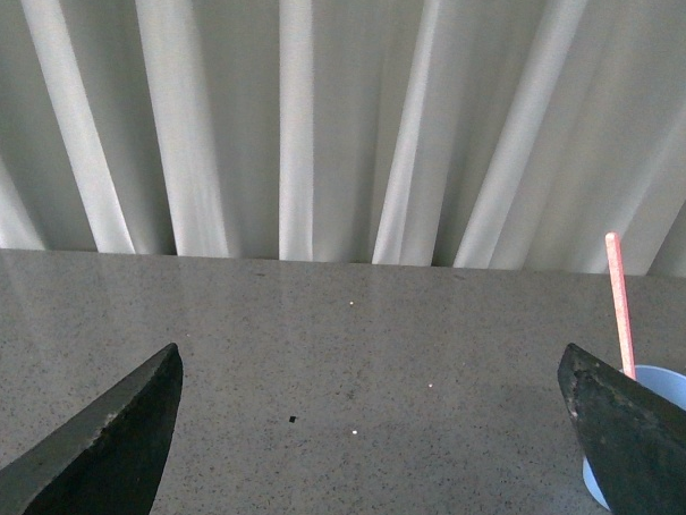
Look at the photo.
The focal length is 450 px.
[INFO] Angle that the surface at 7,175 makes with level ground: 84 deg
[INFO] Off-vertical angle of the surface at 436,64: 8 deg
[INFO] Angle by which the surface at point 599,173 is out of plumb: 8 deg
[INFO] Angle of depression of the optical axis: 31 deg
